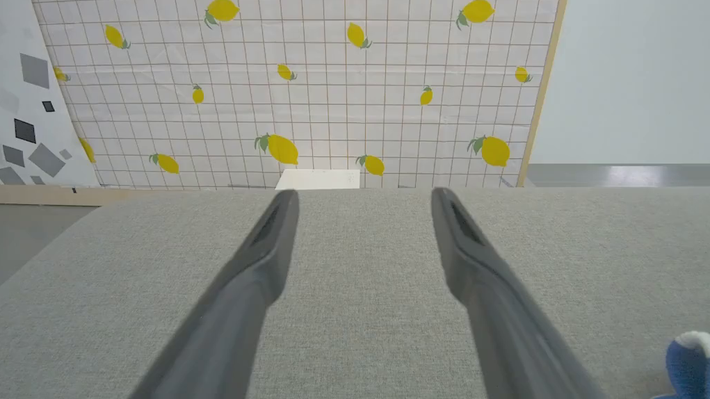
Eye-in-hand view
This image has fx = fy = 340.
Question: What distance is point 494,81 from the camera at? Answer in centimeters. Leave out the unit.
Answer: 83.1

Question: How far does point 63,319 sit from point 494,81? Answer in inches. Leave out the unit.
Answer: 35.4

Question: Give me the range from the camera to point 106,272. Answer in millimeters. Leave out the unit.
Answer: 325

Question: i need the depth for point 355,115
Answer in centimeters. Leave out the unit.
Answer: 88.4

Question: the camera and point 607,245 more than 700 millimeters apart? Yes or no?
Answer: no

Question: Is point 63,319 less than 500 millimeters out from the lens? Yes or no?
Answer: yes

